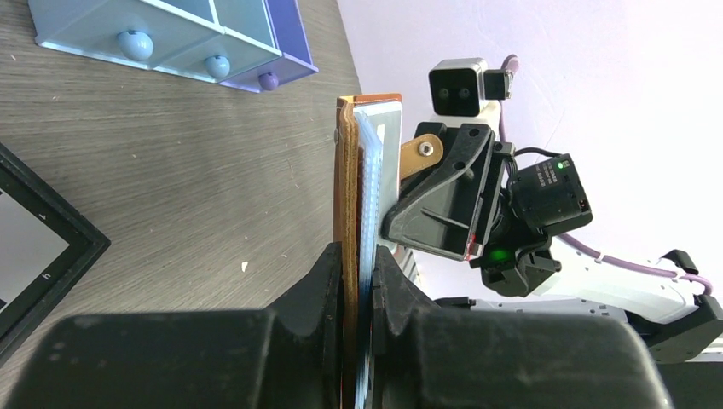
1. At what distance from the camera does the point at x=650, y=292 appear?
Close to 40 cm.
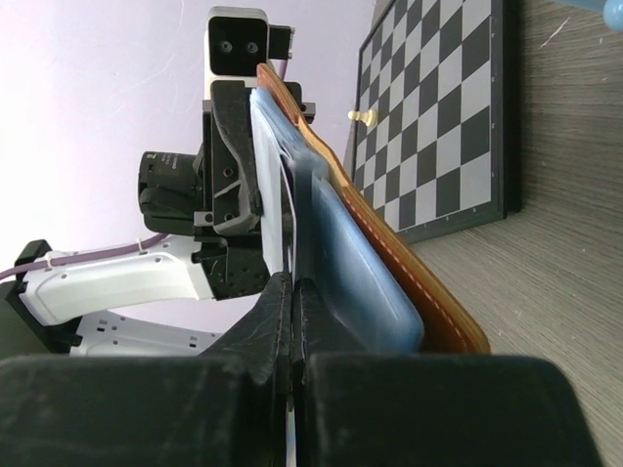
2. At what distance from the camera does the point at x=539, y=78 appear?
Close to 29 cm.
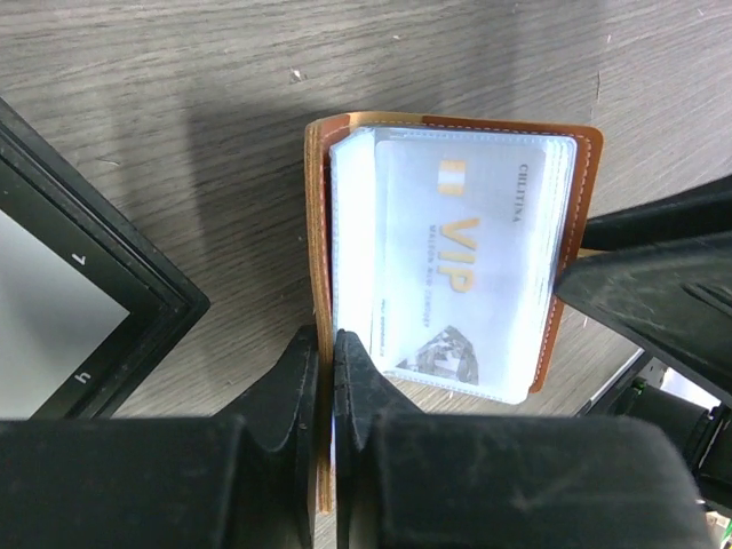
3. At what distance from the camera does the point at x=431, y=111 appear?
Close to 20 cm.
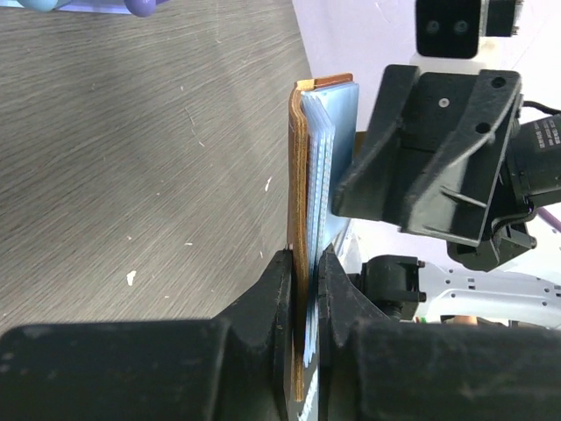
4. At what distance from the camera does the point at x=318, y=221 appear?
Close to 11 cm.
